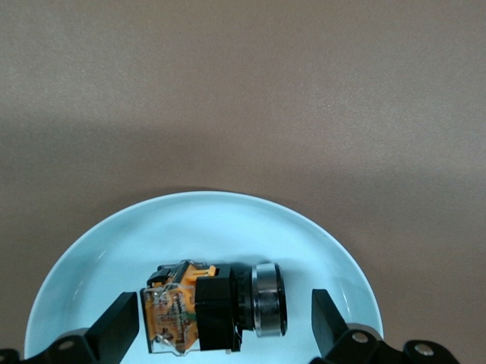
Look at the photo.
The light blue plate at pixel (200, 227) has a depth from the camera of 6 in.
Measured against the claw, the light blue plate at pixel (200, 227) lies left.
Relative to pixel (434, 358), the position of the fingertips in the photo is higher.
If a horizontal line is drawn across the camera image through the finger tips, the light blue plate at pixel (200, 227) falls above it.
